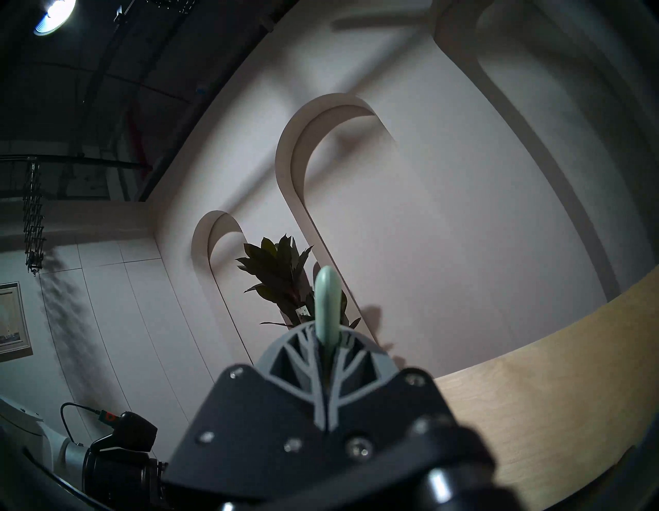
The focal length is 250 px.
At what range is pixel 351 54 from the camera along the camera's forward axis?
141.5cm

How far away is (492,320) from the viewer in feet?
4.325

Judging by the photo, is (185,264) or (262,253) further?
(185,264)

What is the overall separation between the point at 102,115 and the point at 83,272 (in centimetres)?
244.9

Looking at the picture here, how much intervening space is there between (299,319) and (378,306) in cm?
54.1

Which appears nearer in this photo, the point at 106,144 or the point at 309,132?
the point at 309,132

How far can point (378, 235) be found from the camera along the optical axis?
1629 mm

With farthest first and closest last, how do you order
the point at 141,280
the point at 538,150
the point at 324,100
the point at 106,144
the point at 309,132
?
the point at 106,144, the point at 141,280, the point at 309,132, the point at 324,100, the point at 538,150

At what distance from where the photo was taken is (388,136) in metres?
1.532

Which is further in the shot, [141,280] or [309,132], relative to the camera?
[141,280]

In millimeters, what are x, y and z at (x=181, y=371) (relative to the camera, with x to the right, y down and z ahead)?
(-1316, 1054, 2121)

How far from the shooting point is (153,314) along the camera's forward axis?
2.192 metres

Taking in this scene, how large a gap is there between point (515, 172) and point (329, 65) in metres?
1.281

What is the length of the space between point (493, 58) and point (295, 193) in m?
1.560

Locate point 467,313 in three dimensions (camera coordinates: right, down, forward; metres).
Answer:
(0.818, 0.335, 1.392)

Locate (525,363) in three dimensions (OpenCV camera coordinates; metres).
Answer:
(0.294, 0.158, 0.323)

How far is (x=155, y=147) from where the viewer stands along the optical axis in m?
2.722

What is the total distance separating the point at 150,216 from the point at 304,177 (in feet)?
6.627

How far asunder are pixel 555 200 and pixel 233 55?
2.474m

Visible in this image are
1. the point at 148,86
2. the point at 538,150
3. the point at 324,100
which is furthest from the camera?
the point at 148,86

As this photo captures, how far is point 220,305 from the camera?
240.7 centimetres

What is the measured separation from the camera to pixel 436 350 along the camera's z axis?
4.923ft

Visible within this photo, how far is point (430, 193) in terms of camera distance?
1292 millimetres
